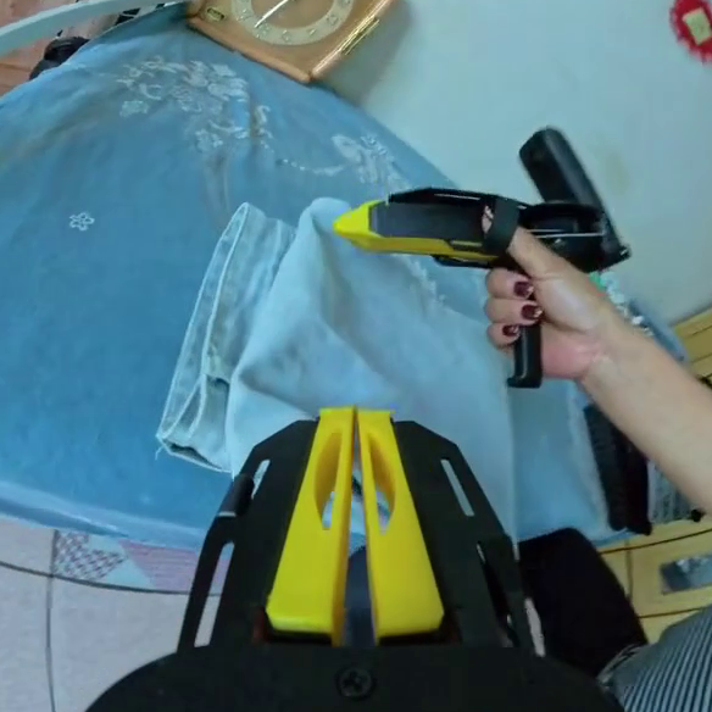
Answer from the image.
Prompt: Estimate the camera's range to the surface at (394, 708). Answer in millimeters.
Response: 33

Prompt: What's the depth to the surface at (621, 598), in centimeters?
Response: 40.8

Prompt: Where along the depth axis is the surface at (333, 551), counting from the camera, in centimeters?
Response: 6.7

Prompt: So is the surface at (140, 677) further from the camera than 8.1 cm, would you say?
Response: Nope

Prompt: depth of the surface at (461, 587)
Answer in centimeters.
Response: 5.9

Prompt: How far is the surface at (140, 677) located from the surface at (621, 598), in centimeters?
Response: 75.5

